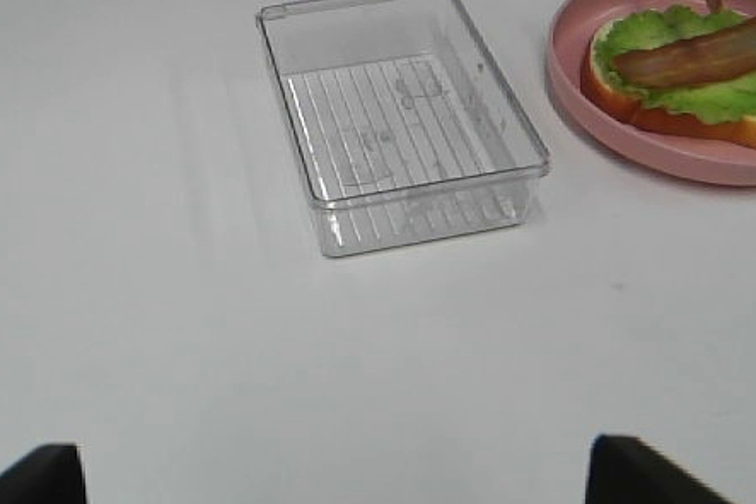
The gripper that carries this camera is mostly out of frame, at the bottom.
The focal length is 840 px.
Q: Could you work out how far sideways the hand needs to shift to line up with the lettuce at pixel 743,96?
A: 22.0 cm right
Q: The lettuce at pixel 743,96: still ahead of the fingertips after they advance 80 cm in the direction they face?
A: no
